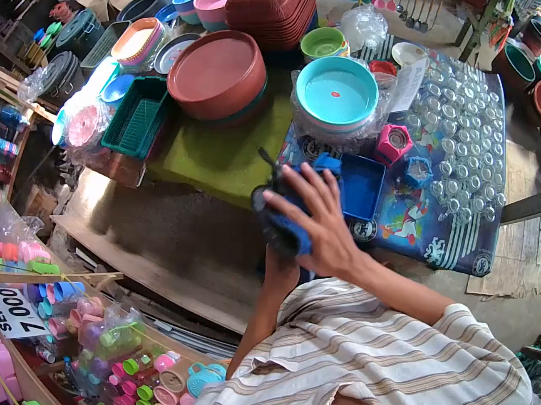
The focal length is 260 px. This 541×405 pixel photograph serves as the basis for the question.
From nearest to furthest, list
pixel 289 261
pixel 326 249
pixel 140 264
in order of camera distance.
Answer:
pixel 326 249 < pixel 289 261 < pixel 140 264

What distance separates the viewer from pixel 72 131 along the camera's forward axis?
40.39 inches

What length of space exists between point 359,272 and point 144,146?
97.3 cm

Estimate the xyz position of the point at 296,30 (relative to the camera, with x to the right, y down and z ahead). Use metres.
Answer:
(0.104, -0.731, 0.910)

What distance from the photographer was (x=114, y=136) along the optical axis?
3.547ft

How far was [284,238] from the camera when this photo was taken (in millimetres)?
322

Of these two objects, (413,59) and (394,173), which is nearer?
(394,173)

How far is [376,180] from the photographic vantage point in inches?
35.28

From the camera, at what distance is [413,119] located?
2.868 ft

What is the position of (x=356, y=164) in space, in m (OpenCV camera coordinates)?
(0.333, -0.146, 0.951)

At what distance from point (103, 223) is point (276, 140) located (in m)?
1.640

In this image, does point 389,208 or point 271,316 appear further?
point 389,208

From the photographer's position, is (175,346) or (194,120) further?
(194,120)

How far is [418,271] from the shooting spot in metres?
1.199

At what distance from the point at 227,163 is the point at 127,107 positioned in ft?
2.125

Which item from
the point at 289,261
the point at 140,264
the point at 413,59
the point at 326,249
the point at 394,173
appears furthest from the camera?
the point at 140,264

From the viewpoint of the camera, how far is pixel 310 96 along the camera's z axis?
2.917ft

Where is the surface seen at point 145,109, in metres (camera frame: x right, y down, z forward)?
(-0.639, -0.459, 1.127)

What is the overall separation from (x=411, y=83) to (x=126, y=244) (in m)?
2.076

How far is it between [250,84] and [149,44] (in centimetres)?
77.2

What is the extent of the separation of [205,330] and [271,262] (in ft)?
3.647

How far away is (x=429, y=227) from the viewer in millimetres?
886

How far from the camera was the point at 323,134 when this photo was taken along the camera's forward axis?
88.3cm
